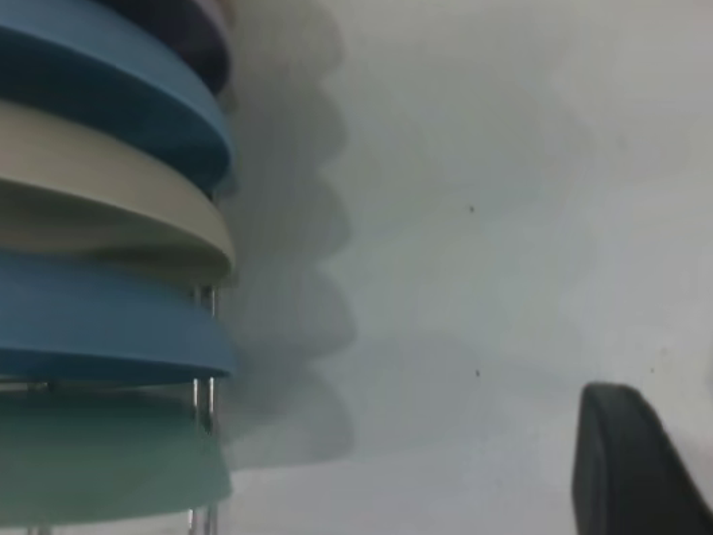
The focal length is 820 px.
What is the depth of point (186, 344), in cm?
23.4
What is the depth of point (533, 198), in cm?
30.0
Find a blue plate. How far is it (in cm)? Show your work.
Position in the image: (31, 317)
Opposite edges: (82, 379), (92, 266)
Span in the image = √((92 − 82)² + (379 − 266)²) = 113 px
Actual span ≈ 2.9 cm
Depth = focal length × actual span ÷ span in the image = 820 × 2.9 ÷ 113 = 21.0 cm
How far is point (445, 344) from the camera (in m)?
0.304
